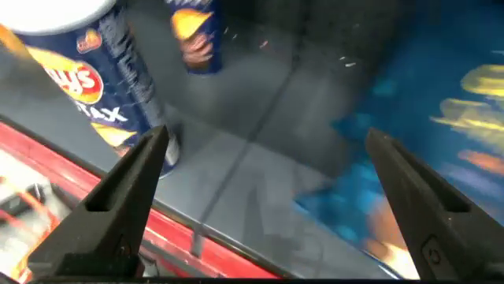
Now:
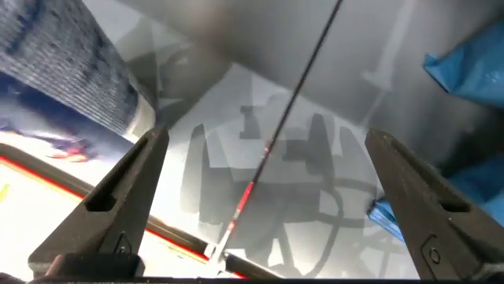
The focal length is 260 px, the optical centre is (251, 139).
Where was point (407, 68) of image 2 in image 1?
[325, 116]
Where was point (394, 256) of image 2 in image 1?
[310, 226]
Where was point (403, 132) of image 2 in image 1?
[320, 152]
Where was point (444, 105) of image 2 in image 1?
[349, 137]
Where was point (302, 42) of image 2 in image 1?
[258, 104]
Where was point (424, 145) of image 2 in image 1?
[335, 160]
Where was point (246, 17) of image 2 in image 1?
[225, 92]
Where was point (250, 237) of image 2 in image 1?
[216, 209]
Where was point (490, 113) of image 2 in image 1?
hidden
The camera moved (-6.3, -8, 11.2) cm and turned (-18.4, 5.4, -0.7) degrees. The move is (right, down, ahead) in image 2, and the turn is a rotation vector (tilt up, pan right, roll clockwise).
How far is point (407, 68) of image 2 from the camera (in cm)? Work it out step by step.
Same point in image 1: (325, 116)
Lens distortion: small
Corrected for the turn = (325, 116) rotated by (18.4, -5.4, 0.7) degrees = (305, 29)
Parallax in x = 305 - 407 = -102 px
Pixels from centre = 305 - 251 = 54 px
Depth = (focal length · move right - pixels from centre · move ahead) / parallax = (260 · (-6.3) - 54 · 11.2) / (-102) = (-1638 - 604.8) / (-102) = -2242.8 / (-102) = 22.0 cm
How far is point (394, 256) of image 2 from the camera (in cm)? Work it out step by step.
Same point in image 1: (310, 226)
Lens distortion: small
Corrected for the turn = (310, 226) rotated by (18.4, -5.4, 0.7) degrees = (282, 139)
Parallax in y = 139 - 256 = -117 px
Pixels from centre = 139 - 139 = 0 px
Depth = (focal length · move down - pixels from centre · move ahead) / parallax = (260 · (-8) - 0 · 11.2) / (-117) = (-2080 - 0) / (-117) = -2080 / (-117) = 17.8 cm
